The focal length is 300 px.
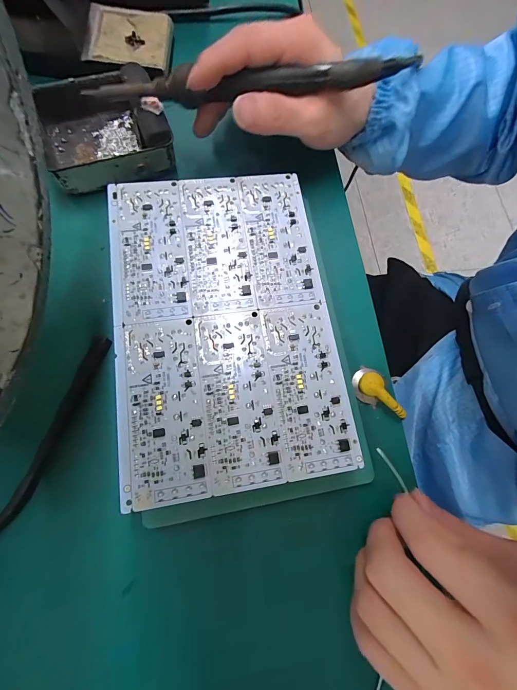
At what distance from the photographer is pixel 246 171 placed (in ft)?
0.900

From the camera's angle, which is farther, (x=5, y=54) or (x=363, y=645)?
(x=363, y=645)

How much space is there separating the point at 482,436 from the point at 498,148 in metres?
0.295

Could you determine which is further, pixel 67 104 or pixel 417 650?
pixel 67 104

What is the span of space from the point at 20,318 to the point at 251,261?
0.454 feet

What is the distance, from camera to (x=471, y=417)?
330mm

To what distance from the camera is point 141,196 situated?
208mm

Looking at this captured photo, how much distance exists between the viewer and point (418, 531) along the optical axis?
0.145 metres

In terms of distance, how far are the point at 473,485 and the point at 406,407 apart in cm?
10.5

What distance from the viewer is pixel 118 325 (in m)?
0.183

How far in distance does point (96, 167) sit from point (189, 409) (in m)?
0.185

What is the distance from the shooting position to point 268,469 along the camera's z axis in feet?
0.552

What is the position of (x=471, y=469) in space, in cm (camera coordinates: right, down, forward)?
(23.5, 13.8, 33.0)

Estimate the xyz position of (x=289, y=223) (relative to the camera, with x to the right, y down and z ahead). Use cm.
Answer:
(2.2, -8.7, 21.3)

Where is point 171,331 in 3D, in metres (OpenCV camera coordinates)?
(-0.054, -0.009, 0.186)

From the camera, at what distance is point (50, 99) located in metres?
0.227

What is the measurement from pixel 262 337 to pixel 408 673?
0.563 ft

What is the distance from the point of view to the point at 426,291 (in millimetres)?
403

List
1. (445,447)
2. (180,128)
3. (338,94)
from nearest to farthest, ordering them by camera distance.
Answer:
(338,94), (180,128), (445,447)

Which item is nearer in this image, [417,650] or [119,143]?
[417,650]

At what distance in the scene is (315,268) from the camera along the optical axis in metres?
0.206

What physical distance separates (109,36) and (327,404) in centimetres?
35.9

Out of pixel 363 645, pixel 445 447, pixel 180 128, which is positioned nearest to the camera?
pixel 363 645
